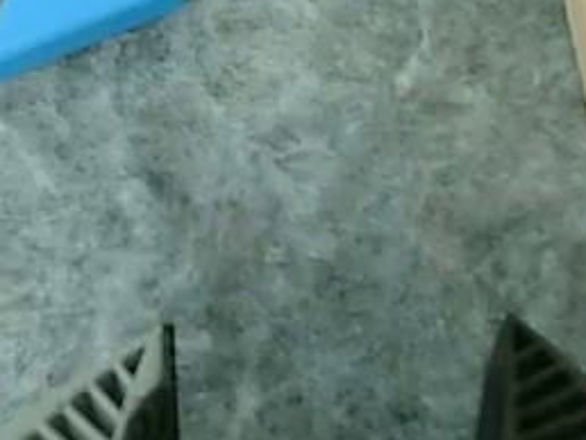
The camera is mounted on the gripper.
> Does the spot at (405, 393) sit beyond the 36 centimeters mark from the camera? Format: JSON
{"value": false}
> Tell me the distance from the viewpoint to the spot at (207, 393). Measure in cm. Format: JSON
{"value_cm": 14.5}
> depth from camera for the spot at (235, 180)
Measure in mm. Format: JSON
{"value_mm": 150}
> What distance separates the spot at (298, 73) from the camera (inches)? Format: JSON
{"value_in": 6.0}
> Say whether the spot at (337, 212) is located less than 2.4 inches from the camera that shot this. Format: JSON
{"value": false}
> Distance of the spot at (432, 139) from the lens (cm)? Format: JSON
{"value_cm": 14.9}
